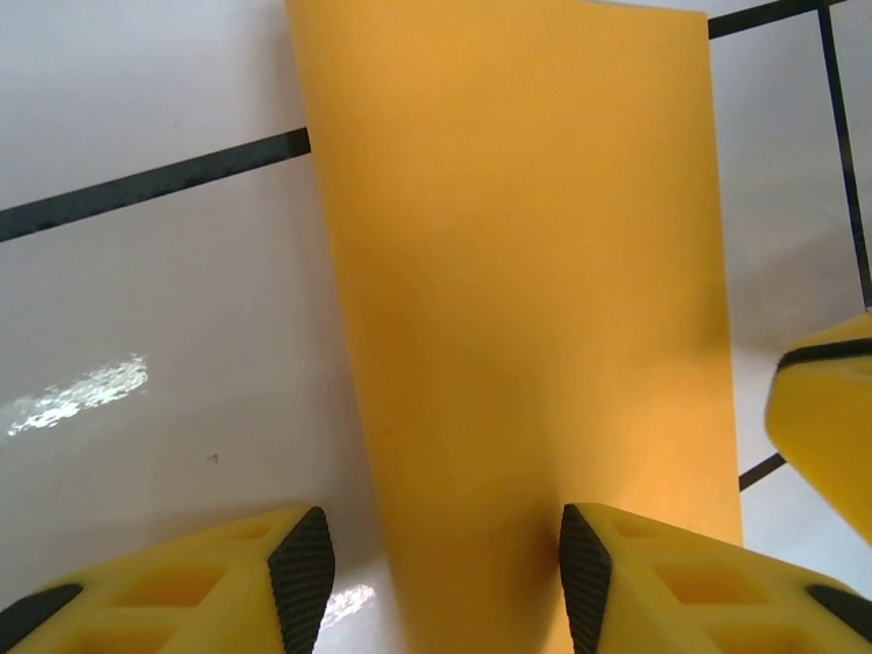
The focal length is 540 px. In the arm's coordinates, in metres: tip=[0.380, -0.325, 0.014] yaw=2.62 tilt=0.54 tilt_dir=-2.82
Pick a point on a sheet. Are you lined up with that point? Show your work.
Sheet: pixel (518, 273)
Going straight down, the gripper lands at: (434, 519)
Gap right in the picture ≈ 0.015 m
Gap up in the picture ≈ 0.043 m
Picture right, in the arm's axes = (cos(yaw), sin(yaw)) = (cos(2.62), sin(2.62)) = (-0.867, 0.498)
Picture up, in the arm's axes = (-sin(yaw), cos(yaw)) = (-0.498, -0.867)
Move = gap right · picture right + gap up · picture up = 0.015 · (-0.867, 0.498) + 0.043 · (-0.498, -0.867) = (-0.034, -0.030) m
New position = tip + move = (0.380, -0.325) + (-0.034, -0.030) = (0.346, -0.355) m
Distance to move = √((-0.034)² + (-0.030)²) = 0.045 m
Lined up (within 0.02 m)? 0.045 ≥ 0.02, so no
